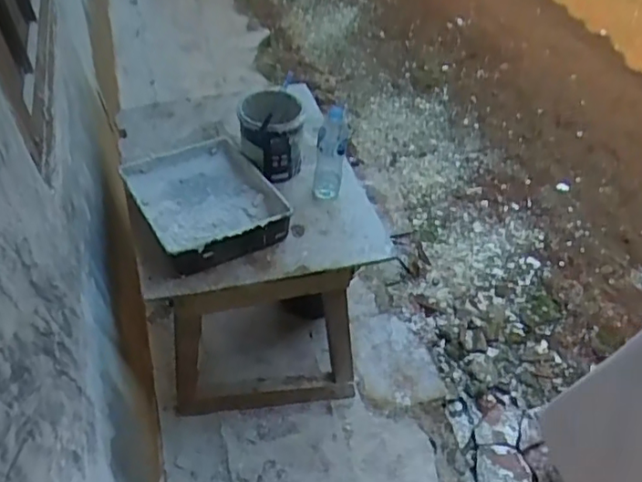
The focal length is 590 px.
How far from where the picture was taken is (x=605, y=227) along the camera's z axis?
2.302m

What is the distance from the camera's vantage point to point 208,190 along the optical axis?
1.394 meters

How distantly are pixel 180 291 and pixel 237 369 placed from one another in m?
0.553

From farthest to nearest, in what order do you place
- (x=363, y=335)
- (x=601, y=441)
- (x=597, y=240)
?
1. (x=597, y=240)
2. (x=363, y=335)
3. (x=601, y=441)

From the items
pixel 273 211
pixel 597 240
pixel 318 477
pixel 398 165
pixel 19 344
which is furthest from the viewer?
pixel 398 165

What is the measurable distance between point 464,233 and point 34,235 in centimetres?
170.3

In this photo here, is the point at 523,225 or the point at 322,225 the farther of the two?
the point at 523,225

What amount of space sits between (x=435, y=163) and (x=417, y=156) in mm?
97

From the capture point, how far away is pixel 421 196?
7.926ft

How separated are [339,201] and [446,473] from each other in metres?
0.735

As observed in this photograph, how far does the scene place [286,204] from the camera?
4.302 ft

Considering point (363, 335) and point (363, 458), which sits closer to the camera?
point (363, 458)

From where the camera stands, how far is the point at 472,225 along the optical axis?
2.304 m

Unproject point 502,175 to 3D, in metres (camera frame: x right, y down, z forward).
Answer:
(0.773, -0.277, 2.518)

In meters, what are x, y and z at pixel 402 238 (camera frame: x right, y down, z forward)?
(0.309, -0.009, 2.243)

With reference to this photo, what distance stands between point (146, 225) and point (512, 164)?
5.951 feet

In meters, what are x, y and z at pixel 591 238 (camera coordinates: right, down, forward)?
(1.026, -0.009, 2.249)

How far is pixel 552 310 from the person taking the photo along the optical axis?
2014 mm

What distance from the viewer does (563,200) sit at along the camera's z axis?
2388 mm

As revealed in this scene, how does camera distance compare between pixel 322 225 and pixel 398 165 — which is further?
pixel 398 165

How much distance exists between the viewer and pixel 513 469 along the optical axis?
1615mm

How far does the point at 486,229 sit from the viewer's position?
2.299m

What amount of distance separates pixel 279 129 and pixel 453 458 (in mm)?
949
